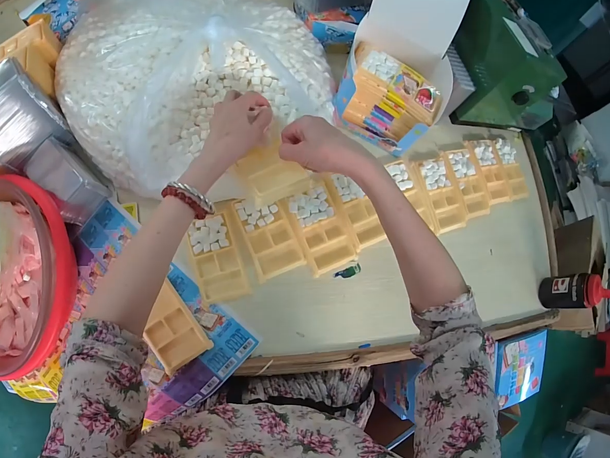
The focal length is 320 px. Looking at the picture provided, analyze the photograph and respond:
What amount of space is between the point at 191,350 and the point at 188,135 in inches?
12.13

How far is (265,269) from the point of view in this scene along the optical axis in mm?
479

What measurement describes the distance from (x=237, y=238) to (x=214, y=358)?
7.37 inches

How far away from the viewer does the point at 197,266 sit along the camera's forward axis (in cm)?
46.0

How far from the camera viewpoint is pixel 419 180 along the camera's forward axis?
550 mm

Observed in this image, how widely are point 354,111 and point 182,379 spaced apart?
0.516 metres

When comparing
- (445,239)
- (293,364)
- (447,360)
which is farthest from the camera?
(445,239)

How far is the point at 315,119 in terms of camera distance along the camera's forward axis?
365mm

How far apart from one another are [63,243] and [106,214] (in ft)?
0.395

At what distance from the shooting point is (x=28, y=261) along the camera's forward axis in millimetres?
328

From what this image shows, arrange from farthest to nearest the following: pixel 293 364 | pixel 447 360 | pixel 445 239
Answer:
pixel 445 239, pixel 293 364, pixel 447 360

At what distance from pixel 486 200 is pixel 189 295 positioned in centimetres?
58.9

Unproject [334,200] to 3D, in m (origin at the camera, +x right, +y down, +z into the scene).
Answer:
(0.048, -0.046, 0.512)

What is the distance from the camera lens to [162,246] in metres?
0.293

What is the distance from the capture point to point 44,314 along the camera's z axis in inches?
10.73

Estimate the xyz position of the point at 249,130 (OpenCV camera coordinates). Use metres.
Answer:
(-0.059, -0.113, 0.346)

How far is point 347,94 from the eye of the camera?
1.495 feet

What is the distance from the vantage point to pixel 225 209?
1.580 feet

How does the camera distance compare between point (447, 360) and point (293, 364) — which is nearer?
point (447, 360)

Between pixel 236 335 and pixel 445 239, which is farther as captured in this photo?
pixel 445 239

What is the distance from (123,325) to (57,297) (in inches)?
6.18

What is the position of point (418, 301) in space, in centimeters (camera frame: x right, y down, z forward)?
(13.1, 7.6, 33.6)
